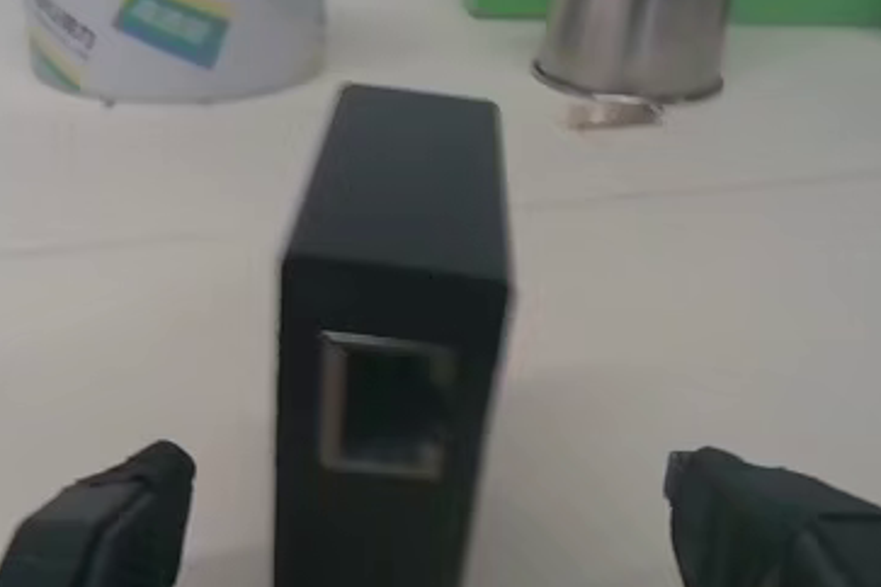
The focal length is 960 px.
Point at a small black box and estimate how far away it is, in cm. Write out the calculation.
Pixel: (396, 248)
Edge pixels: (281, 391), (486, 412)
Apparent size = sqrt((486 - 281)^2 + (412 - 391)^2) = 206 px
Actual size ≈ 1.9 cm
Distance = focal length * actual size / apparent size = 960 * 1.9 / 206 = 8.9 cm
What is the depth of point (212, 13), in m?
0.276
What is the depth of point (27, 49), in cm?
32.7
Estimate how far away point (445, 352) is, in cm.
8.4
